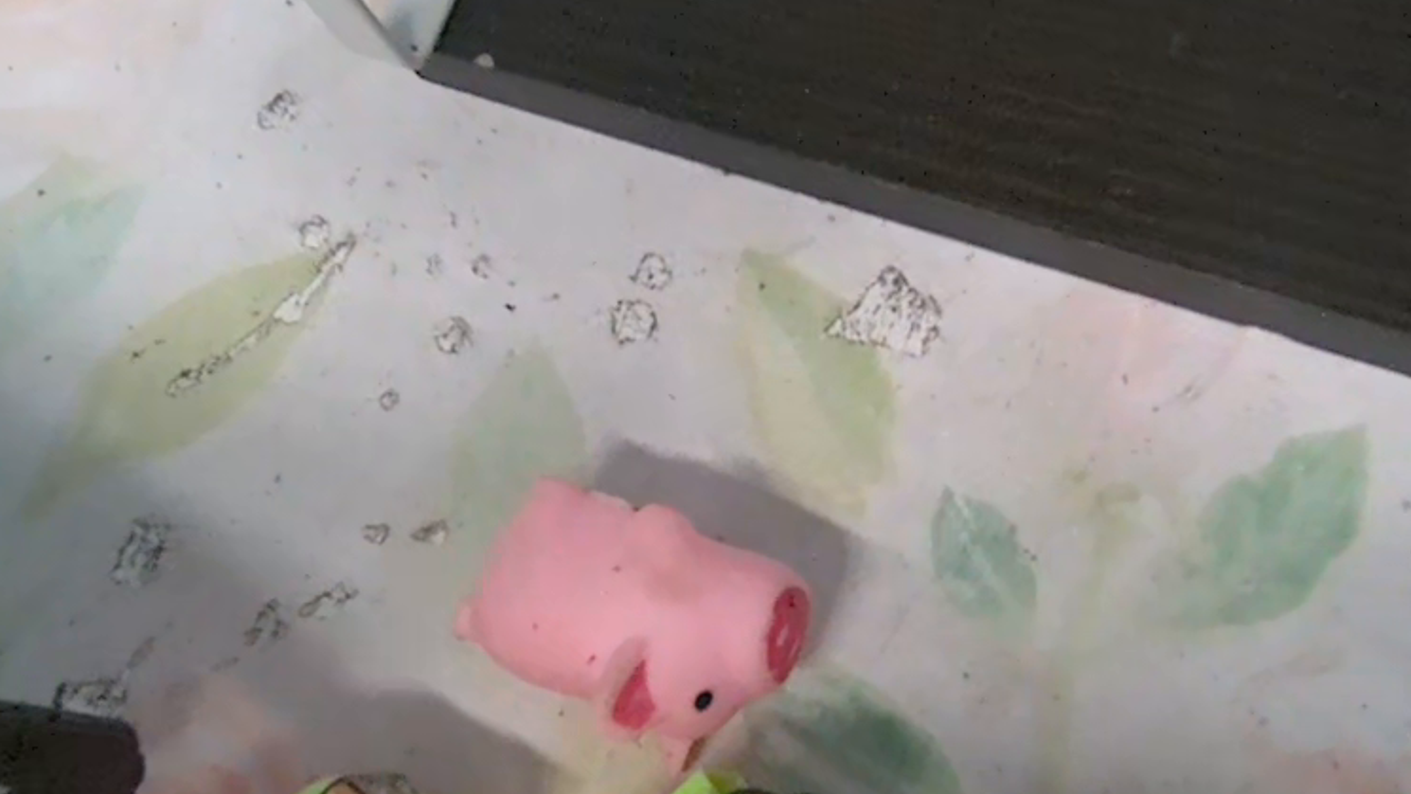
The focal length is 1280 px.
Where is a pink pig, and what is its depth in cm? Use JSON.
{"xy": [637, 614], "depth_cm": 17.4}
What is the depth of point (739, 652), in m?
0.174
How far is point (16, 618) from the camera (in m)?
0.219
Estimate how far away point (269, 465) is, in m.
0.216
